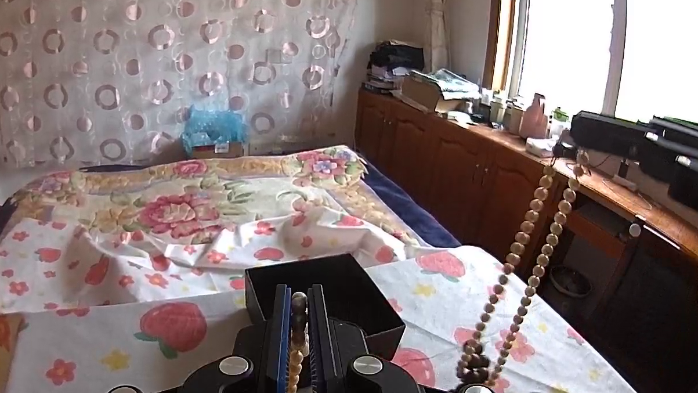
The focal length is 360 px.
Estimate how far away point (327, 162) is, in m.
1.523
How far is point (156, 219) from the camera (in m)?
1.077
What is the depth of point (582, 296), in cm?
124.0
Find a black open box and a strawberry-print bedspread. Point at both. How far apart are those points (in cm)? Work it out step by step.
Black open box: at (375, 305), depth ≈ 36.3 cm
Strawberry-print bedspread: at (126, 346), depth ≈ 32.8 cm
Difference across the image ≈ 26.9 cm
Depth difference = 36.3 - 32.8 = 3.5 cm
Distance = √(difference across the image² + depth difference²) = √(26.9² + 3.5²) = 27.1 cm
